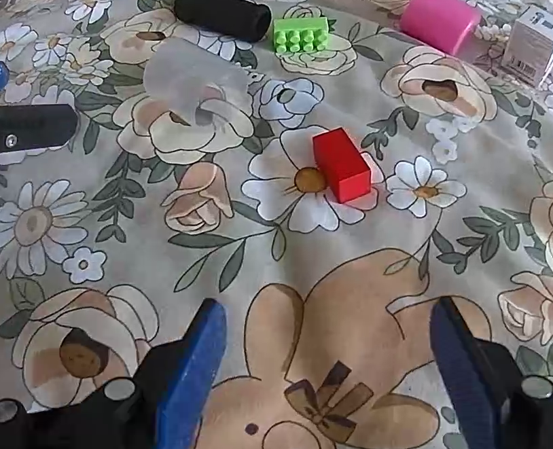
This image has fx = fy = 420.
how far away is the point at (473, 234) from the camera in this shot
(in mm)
216mm or so.

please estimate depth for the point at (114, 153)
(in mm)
Roughly 253mm from the viewpoint.

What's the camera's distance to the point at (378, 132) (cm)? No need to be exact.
Somewhere near 26cm.

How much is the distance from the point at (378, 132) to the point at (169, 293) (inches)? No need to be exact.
Roughly 7in.

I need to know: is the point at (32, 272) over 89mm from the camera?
Yes

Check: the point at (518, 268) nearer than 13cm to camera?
No

